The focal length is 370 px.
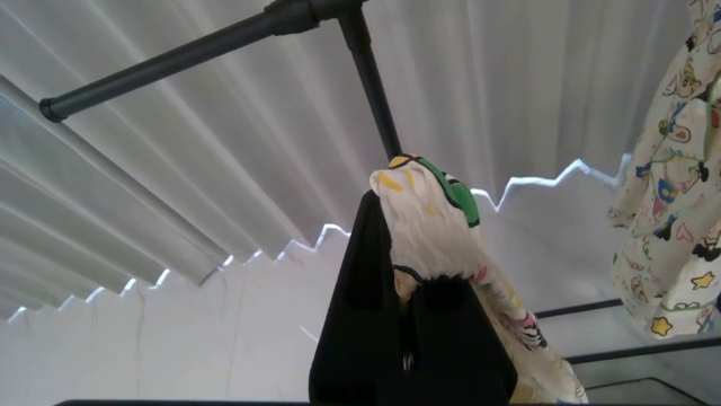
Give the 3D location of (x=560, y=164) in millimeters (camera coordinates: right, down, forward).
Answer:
(740, -149, 1332)

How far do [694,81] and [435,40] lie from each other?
651 millimetres

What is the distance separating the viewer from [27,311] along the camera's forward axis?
1.807 meters

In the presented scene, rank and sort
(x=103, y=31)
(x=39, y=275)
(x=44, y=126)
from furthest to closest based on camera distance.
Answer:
(x=39, y=275), (x=44, y=126), (x=103, y=31)

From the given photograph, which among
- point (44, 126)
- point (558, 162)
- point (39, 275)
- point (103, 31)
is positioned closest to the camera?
point (103, 31)

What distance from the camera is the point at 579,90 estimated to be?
1.100 m

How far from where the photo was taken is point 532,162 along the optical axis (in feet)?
4.361

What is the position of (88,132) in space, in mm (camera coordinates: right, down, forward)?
(-771, -206, 1023)

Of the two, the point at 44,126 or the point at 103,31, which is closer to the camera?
the point at 103,31

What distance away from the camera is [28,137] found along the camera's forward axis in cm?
105.0

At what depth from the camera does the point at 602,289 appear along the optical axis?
112.0cm

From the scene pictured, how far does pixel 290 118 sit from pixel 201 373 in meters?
1.014

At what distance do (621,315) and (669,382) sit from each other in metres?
0.188

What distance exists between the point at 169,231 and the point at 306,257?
1.813 feet

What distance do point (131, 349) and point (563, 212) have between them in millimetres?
1803

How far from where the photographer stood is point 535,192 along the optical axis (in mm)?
1364

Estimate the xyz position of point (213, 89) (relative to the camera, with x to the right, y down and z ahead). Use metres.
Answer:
(-0.396, -0.313, 0.985)

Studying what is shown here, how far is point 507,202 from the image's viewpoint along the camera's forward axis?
1378 mm

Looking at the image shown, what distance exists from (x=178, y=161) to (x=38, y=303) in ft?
4.283

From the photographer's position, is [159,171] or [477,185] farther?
[477,185]

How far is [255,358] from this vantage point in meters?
1.334

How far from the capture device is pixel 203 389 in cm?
132.2
